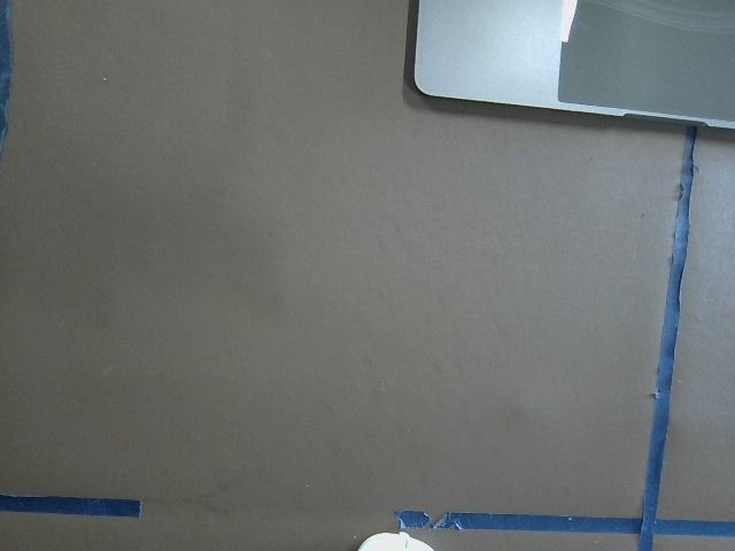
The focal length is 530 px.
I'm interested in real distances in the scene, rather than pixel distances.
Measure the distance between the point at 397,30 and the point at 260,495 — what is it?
279 millimetres

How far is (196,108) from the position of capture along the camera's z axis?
0.972 feet

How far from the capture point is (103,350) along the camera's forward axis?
296mm

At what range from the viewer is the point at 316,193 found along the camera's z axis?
0.305 meters

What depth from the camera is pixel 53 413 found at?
0.294m

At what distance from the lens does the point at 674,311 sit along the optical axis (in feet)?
1.082

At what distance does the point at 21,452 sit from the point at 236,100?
228 millimetres

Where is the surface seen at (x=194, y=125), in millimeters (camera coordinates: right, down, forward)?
(-96, -85, 297)

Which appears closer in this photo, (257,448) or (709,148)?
(257,448)

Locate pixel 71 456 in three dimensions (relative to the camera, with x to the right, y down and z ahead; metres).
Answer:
(-0.165, 0.099, 0.296)

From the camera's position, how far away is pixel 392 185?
0.309 metres

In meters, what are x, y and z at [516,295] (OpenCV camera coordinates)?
(0.088, 0.010, 0.319)

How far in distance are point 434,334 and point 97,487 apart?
0.209 meters

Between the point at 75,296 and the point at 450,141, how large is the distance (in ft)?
0.749

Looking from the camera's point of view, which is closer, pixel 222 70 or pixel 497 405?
pixel 222 70

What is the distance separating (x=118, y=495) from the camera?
0.982 ft

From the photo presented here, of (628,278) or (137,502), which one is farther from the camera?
(628,278)

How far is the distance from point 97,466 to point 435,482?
19.3cm

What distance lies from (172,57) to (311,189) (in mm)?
104

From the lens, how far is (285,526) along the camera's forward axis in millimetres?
310

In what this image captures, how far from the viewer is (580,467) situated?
32.7 cm
